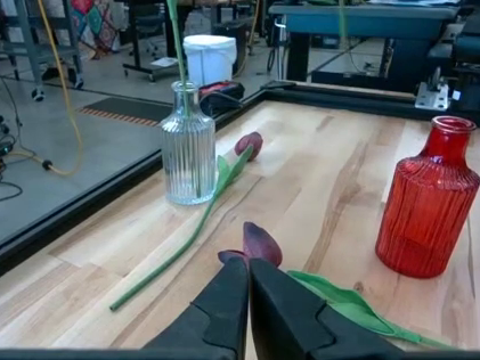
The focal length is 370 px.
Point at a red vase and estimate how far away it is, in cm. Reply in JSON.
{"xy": [428, 211], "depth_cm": 28.5}
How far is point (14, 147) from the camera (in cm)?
284.0
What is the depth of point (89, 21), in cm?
517.7
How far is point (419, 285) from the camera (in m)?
0.30
